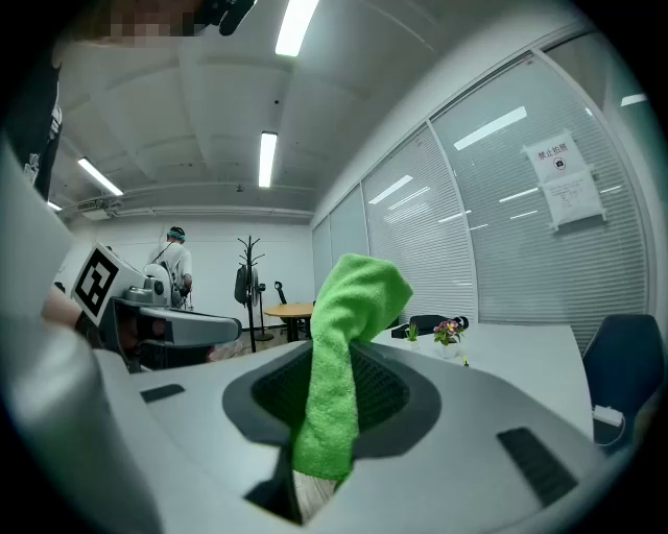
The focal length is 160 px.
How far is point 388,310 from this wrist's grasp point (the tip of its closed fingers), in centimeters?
5.4

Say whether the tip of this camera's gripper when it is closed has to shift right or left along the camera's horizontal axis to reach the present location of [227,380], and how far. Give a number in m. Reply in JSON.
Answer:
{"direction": "left", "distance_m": 0.033}

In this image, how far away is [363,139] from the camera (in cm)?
176.4

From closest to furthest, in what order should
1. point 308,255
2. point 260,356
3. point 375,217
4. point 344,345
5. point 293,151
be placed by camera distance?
point 260,356 → point 344,345 → point 375,217 → point 293,151 → point 308,255

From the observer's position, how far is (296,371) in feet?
0.247

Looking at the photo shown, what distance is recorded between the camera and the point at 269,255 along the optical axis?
3.491 meters

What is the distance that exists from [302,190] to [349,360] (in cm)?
393.9

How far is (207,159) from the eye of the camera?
2.318m

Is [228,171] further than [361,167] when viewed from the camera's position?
Yes

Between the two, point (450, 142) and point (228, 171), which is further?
point (228, 171)

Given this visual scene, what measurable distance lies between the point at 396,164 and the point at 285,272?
305.2 centimetres

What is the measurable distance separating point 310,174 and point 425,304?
11.117 feet

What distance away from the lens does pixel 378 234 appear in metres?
1.677

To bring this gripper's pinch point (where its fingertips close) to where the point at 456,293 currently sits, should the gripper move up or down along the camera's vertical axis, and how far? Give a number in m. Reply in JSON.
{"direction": "down", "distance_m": 0.146}

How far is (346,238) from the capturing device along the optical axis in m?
2.325

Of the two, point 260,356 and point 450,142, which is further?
point 450,142

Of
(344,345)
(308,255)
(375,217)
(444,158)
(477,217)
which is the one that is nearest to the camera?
(344,345)

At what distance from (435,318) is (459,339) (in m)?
0.459

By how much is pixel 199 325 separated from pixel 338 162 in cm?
295.0

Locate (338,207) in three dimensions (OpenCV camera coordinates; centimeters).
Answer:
(9.2, -96.6, 252.6)

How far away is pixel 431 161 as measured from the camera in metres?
1.008

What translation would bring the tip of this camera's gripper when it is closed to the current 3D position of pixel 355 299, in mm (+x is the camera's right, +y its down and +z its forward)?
(23, -29, 1)

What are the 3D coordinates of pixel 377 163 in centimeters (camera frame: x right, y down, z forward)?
(49.3, -113.9, 154.6)

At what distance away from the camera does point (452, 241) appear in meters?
0.942

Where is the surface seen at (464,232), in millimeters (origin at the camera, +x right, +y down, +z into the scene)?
(875, -219, 855)

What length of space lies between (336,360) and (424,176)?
1484 mm

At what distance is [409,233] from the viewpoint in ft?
4.237
